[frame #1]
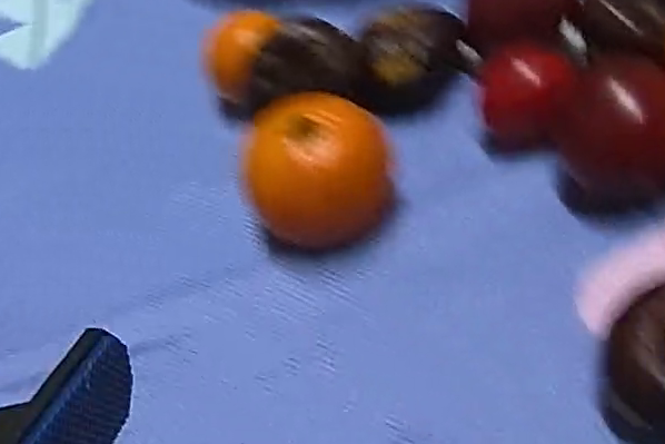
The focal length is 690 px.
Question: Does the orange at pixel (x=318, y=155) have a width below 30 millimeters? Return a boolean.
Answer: false

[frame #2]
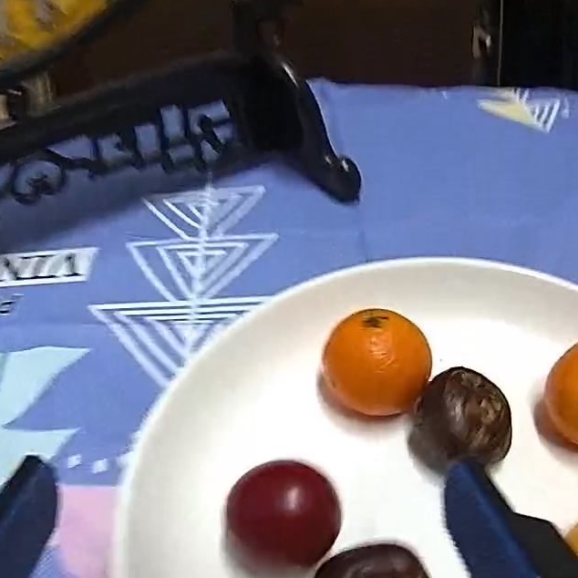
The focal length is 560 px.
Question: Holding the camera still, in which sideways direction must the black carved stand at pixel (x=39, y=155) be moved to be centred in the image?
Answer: right

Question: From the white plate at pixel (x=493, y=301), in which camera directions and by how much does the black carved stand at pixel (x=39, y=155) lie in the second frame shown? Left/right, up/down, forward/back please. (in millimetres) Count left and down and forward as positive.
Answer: 246, -92, 69

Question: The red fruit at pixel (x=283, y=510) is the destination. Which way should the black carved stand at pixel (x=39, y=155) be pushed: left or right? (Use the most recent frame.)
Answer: right

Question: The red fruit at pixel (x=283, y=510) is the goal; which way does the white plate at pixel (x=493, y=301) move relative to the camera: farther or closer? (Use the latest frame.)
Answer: closer

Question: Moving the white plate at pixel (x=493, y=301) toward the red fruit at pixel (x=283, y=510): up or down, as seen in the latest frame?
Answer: down

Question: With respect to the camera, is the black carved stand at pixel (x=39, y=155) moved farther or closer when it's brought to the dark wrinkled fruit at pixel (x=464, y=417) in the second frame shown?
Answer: closer

